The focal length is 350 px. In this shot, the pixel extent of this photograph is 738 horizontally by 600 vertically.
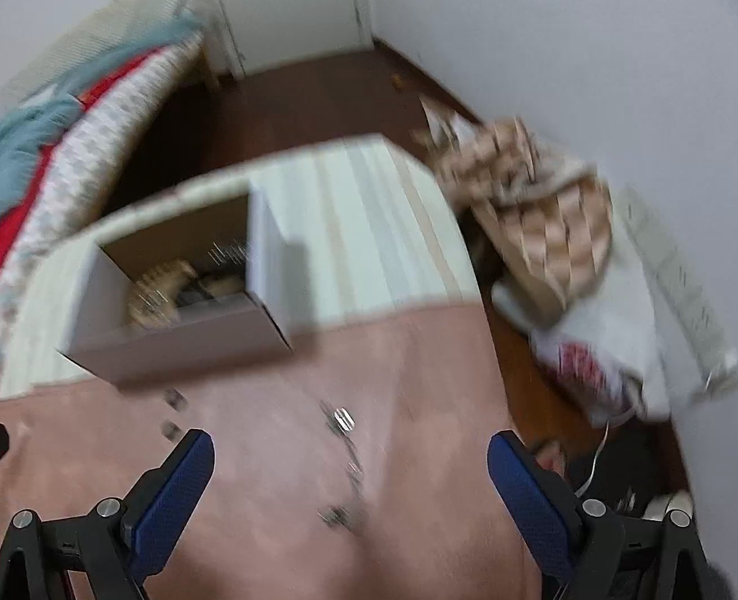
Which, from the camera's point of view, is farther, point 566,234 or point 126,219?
point 566,234

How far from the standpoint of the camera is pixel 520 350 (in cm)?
70.1

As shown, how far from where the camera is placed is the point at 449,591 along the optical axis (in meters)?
0.155

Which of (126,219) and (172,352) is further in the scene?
(126,219)

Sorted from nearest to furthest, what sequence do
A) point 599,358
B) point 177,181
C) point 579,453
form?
1. point 599,358
2. point 579,453
3. point 177,181

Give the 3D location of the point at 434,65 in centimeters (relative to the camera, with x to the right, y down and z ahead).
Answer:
(29.9, -103.6, 126.6)

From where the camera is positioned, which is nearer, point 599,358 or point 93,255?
point 93,255

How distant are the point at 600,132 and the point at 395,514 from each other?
79.2cm

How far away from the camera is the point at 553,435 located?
1.949 ft

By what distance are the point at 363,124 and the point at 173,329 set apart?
1.261 meters

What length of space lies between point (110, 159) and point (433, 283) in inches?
29.92

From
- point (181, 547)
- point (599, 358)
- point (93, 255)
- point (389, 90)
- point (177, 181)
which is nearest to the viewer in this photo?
point (181, 547)

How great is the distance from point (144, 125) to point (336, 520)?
112.8 cm

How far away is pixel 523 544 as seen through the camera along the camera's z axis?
168mm

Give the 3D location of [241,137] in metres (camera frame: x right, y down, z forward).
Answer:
(-0.524, -0.701, 1.294)

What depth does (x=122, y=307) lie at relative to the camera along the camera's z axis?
28.1 cm

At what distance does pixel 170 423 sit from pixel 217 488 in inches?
2.63

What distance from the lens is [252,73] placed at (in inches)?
70.80

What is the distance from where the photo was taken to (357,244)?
0.304m

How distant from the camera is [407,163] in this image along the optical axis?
358 mm

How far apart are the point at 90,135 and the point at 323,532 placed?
3.113 feet

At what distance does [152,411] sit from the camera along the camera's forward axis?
0.763ft

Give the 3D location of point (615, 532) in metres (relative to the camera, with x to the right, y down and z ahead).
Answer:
(0.057, 0.050, 0.050)
